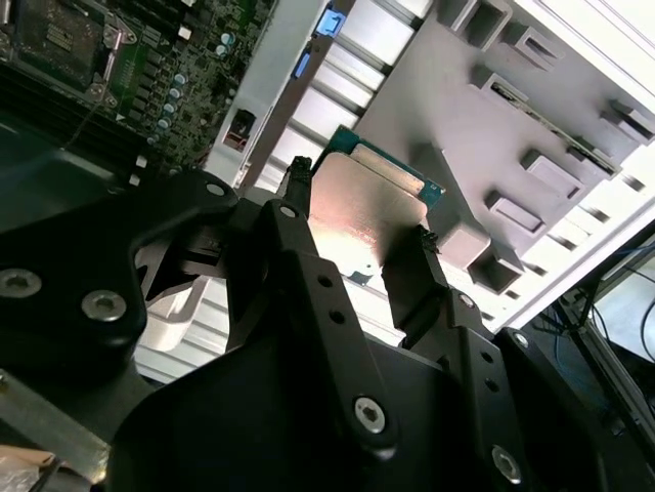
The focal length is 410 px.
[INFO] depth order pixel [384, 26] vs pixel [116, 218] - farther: pixel [384, 26]
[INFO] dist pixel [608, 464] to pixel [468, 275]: 38 cm
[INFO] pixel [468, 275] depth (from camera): 44 cm
